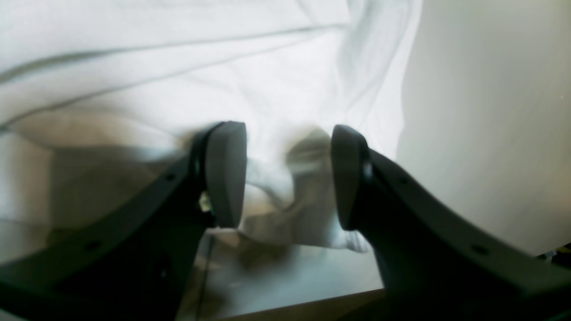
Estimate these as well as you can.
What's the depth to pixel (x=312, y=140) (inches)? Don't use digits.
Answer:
Five inches.
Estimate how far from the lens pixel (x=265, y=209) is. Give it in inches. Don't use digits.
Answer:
Five inches.
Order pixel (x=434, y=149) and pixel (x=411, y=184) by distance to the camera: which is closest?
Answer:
Pixel (x=411, y=184).
